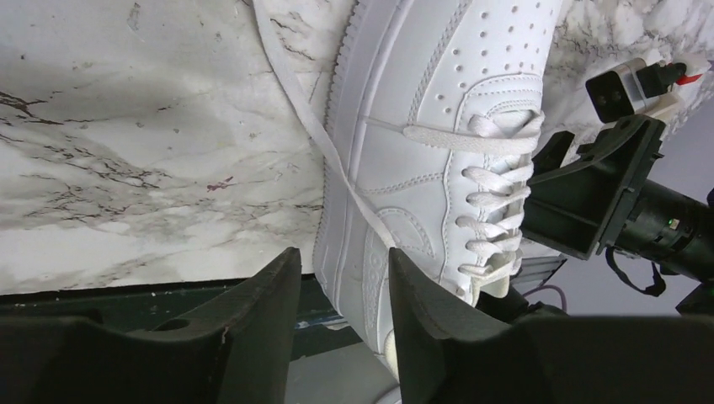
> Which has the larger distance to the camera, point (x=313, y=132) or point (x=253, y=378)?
Point (x=313, y=132)
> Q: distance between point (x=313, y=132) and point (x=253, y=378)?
Approx. 147 millimeters
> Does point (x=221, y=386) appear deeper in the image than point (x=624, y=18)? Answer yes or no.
No
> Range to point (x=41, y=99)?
Approx. 131 millimeters
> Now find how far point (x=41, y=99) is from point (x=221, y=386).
Approx. 134 millimeters
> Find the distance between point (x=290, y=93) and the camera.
Approx. 180 millimeters
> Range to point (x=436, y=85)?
Approx. 162 millimeters
